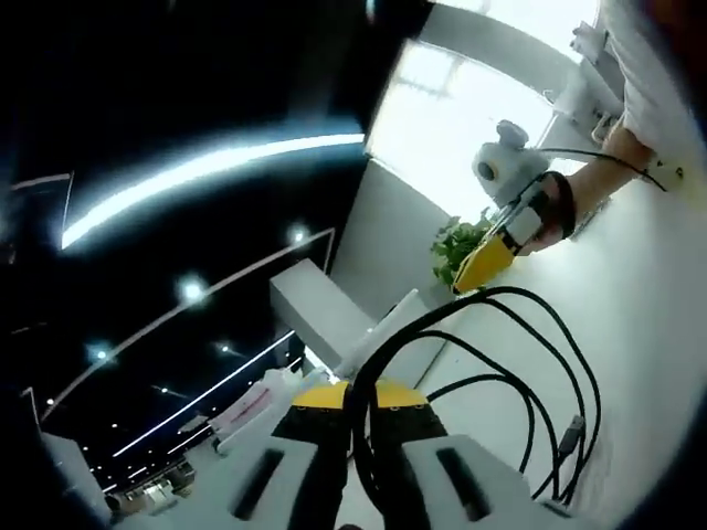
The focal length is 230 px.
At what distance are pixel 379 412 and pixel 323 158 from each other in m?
3.037

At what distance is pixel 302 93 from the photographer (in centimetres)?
178.0

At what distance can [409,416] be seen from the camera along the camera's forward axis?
0.228ft

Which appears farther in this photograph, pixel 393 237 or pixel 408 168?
pixel 393 237

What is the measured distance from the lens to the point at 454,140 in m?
2.089

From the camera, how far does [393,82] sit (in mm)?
2119

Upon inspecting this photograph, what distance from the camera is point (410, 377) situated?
68.9 cm

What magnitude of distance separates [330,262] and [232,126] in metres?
3.295

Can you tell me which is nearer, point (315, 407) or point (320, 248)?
point (315, 407)

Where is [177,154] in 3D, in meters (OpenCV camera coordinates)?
(-1.548, -0.966, 1.314)

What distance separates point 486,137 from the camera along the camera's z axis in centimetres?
184.0

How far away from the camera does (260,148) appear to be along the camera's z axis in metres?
1.563

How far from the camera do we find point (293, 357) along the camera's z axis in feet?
18.190

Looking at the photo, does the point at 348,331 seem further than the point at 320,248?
No

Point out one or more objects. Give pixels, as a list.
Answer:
- looped cable (519, 364)

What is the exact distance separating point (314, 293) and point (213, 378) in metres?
3.265

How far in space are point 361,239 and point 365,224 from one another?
275 mm

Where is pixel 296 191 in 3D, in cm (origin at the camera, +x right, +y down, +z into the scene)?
(-82.9, -99.1, 279.5)
